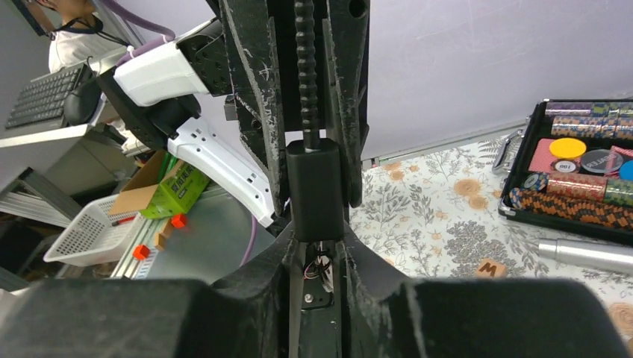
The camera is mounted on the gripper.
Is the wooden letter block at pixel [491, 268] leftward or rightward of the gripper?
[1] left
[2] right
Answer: 2
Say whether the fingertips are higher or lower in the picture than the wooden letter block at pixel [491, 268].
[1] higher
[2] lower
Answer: 1
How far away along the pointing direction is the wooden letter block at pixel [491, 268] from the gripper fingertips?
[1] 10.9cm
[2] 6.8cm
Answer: 1
